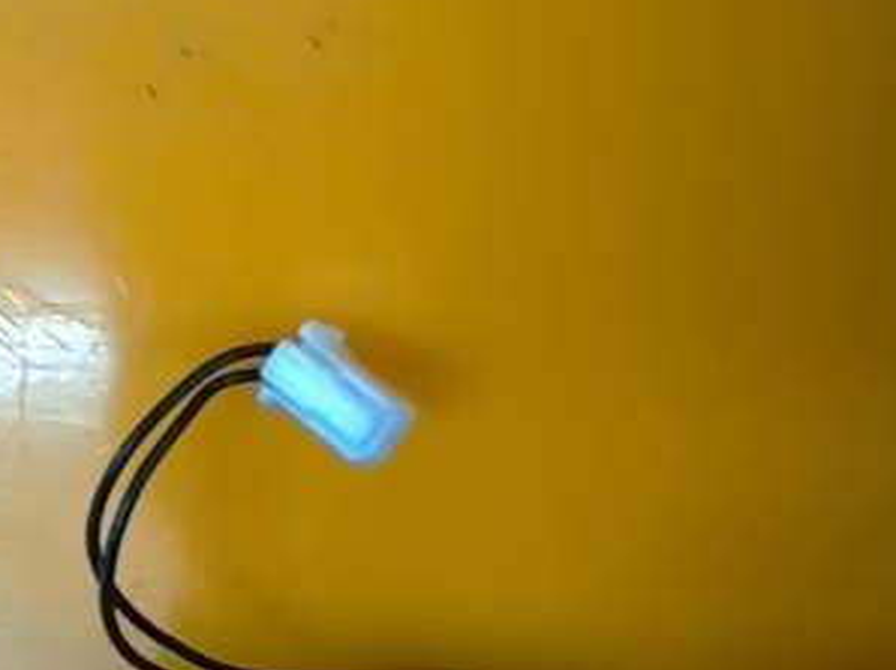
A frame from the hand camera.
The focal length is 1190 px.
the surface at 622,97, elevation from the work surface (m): 0.000
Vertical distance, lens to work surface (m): 0.067
